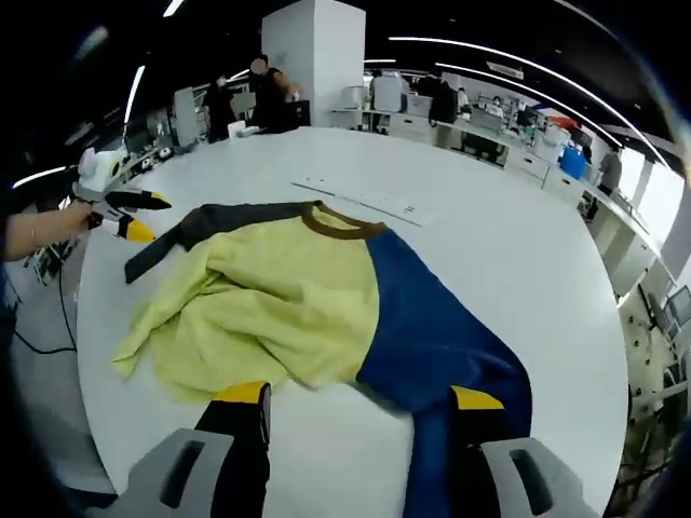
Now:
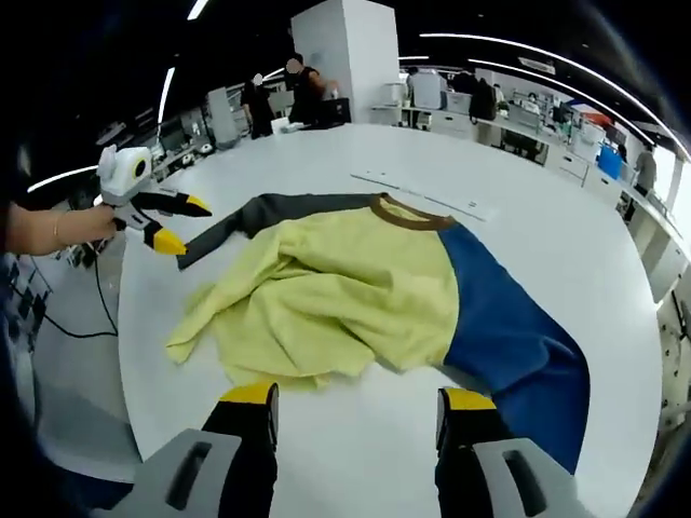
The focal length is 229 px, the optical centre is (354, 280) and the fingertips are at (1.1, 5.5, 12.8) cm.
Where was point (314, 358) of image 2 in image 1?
[232, 375]
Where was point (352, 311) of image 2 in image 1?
[267, 328]
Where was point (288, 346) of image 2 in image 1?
[210, 364]
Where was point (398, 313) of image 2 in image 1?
[310, 329]
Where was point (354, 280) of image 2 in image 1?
[271, 295]
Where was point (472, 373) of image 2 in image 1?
[386, 392]
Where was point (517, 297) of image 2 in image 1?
[448, 307]
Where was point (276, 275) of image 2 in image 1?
[205, 291]
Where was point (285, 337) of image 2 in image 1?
[208, 354]
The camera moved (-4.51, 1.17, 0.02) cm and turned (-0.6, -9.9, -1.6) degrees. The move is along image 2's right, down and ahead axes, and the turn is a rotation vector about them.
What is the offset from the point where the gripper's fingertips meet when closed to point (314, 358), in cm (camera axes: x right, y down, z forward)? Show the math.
In image 1: (232, 375)
Lens distortion: too large to triangulate
Depth ≈ 18.6 cm
Right of the camera ≈ -3.4 cm
Down from the camera ≈ 6.7 cm
Offset = (right, down, depth) − fingertips = (-3.4, 6.7, 18.6) − (1.1, 5.5, 12.8) = (-4.5, 1.2, 5.8) cm
Between the fingers? no
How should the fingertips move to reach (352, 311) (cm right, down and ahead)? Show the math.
In image 1: (267, 328)
Lens distortion: too large to triangulate
Depth ≈ 20.9 cm
Right of the camera = (x − centre x) × depth / focal length = (352 − 354) × 20.9 / 229 = -0.2 cm
Down from the camera = (y − centre y) × depth / focal length = (311 − 280) × 20.9 / 229 = 2.8 cm
Offset = (right, down, depth) − fingertips = (-0.2, 2.8, 20.9) − (1.1, 5.5, 12.8) = (-1.3, -2.7, 8.1) cm
Between the fingers? no
